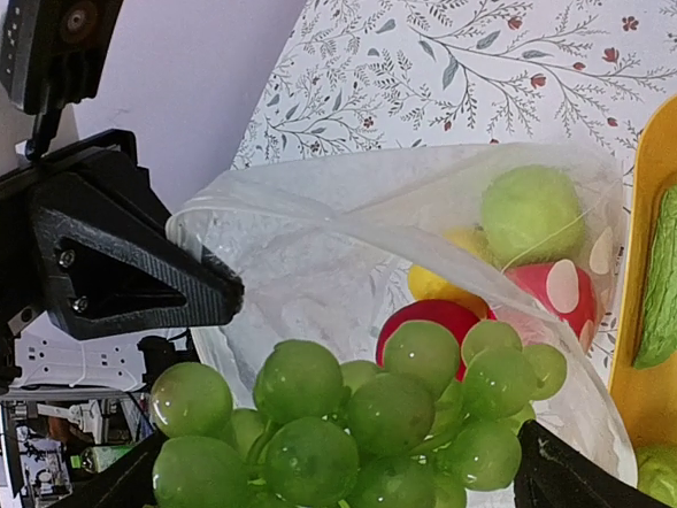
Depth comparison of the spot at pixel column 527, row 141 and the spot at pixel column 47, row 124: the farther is the spot at pixel column 527, row 141.
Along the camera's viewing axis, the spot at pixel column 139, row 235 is 113 mm out.
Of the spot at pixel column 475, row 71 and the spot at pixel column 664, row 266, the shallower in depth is the spot at pixel column 664, row 266.
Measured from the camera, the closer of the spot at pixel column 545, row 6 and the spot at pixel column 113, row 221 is the spot at pixel column 113, row 221.
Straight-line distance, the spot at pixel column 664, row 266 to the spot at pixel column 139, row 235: 283 mm.
